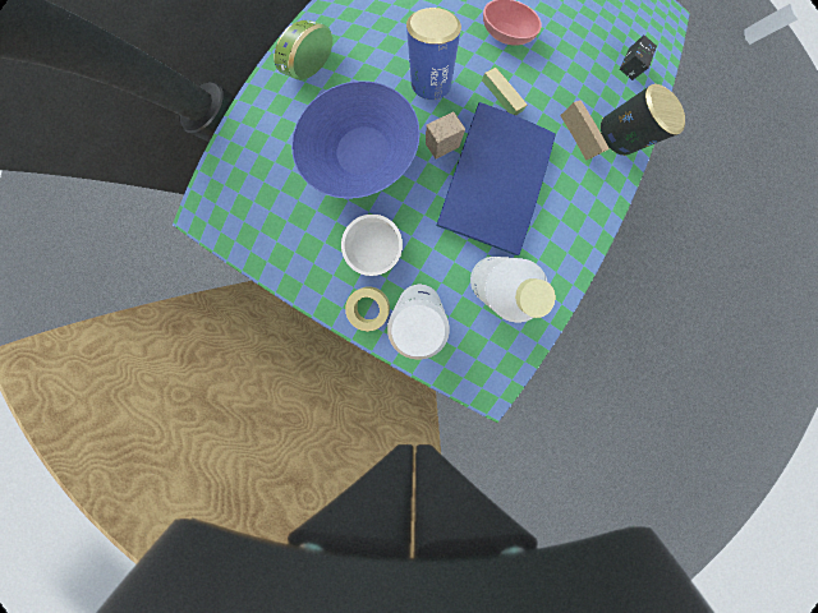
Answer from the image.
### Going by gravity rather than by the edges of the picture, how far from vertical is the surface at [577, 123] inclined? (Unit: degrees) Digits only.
1

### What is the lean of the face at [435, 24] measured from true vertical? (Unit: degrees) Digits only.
90

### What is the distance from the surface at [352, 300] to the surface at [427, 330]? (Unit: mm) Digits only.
146

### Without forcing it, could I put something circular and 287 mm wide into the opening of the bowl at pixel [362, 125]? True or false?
False.

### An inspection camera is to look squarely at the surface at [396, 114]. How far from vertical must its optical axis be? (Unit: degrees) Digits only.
55

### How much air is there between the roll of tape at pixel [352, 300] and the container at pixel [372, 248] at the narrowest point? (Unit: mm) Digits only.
17

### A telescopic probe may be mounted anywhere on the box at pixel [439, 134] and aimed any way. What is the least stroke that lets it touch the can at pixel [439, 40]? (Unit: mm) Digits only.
50

